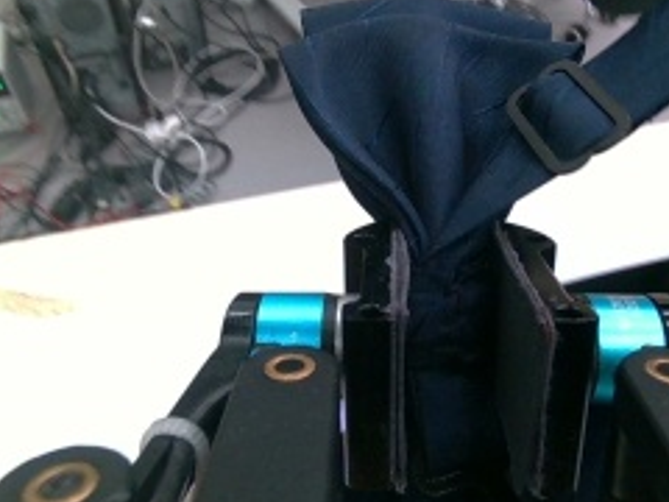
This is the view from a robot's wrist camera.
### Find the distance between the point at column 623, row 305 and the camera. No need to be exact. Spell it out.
Eight centimetres

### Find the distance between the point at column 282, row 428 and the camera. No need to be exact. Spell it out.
Six centimetres

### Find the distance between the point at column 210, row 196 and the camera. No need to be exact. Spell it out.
One hundred twenty-five centimetres

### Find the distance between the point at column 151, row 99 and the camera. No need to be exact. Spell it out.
One hundred forty-one centimetres

